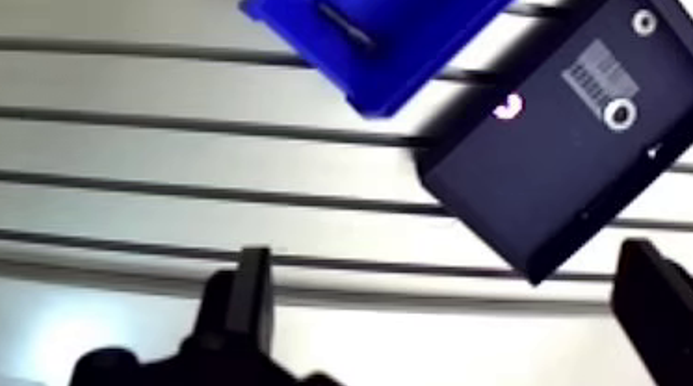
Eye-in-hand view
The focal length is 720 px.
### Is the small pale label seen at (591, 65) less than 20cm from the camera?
nope

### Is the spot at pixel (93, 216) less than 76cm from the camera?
yep

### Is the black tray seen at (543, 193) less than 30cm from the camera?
nope

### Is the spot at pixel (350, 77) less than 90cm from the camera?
yep

